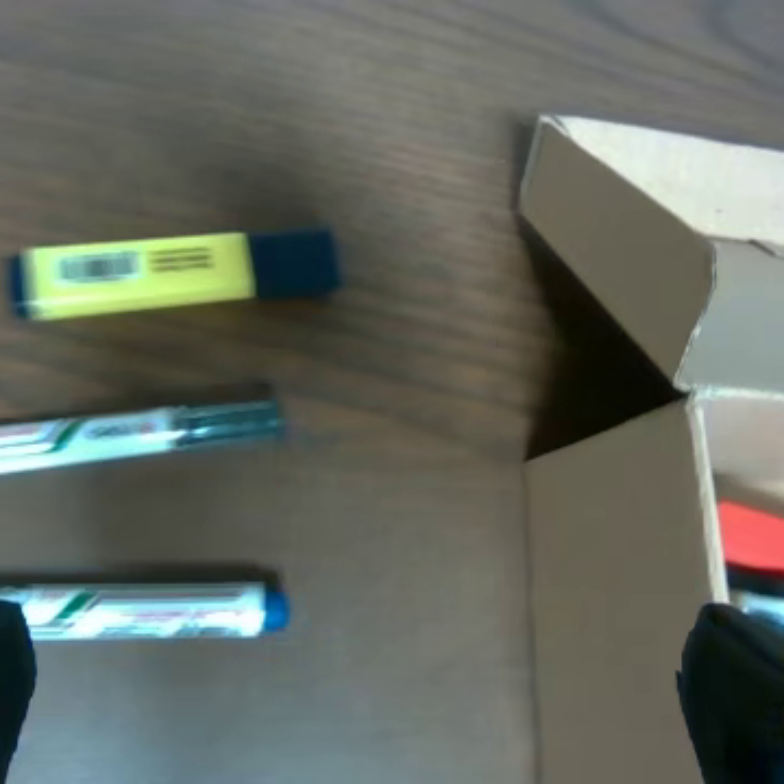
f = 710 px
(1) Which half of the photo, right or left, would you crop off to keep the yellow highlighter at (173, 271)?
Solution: right
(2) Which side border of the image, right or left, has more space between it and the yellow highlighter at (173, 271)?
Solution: right
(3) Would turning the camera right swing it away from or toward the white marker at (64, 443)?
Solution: away from
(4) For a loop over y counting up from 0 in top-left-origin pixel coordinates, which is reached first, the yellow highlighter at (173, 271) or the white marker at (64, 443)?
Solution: the yellow highlighter
